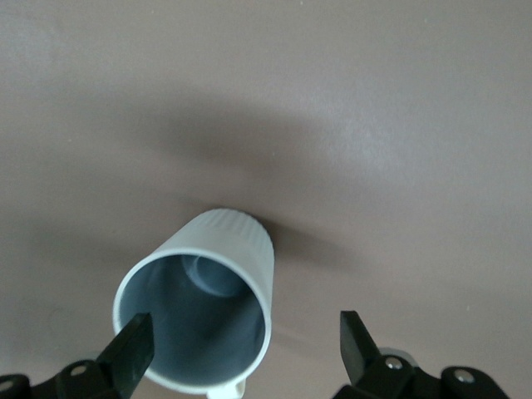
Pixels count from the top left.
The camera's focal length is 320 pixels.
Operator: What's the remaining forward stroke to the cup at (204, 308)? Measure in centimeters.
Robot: About 6.7 cm, forward only.
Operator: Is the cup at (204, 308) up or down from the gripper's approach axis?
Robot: It's down.
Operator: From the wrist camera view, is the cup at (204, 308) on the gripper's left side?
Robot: yes
